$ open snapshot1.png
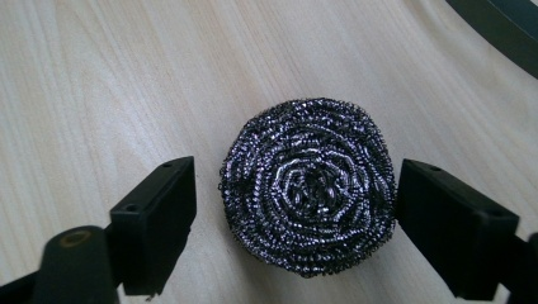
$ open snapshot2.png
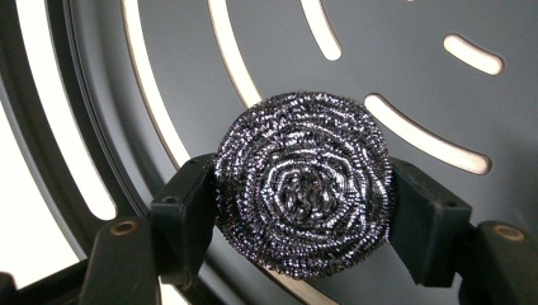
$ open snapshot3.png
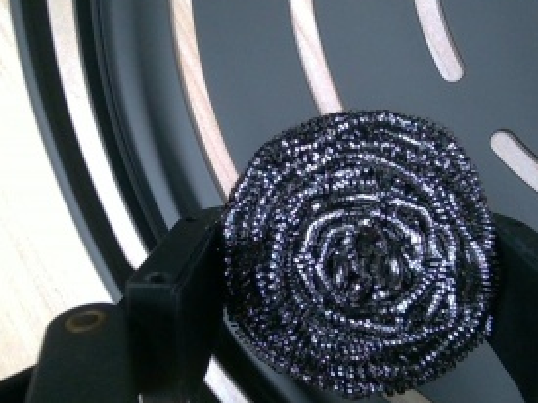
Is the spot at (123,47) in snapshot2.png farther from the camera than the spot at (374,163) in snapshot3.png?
yes
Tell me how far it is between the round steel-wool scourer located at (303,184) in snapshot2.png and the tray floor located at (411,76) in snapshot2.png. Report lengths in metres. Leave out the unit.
0.083
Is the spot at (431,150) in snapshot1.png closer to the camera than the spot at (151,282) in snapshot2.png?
no
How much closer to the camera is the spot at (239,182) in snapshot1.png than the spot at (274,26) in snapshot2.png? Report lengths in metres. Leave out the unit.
0.033
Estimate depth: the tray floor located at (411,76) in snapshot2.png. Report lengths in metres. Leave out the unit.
0.117
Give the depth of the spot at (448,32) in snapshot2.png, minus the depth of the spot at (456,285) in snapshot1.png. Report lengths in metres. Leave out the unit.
0.048
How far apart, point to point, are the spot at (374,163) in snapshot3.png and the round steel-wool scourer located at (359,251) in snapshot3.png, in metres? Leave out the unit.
0.015
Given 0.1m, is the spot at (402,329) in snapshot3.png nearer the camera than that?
yes
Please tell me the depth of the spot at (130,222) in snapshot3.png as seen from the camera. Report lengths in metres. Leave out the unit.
0.149
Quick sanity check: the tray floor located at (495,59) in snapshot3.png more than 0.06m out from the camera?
yes
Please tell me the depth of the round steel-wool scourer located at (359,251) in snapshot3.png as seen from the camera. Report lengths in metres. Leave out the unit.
0.066
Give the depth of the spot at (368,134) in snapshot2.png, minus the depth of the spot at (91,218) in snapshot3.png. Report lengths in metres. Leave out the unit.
-0.079
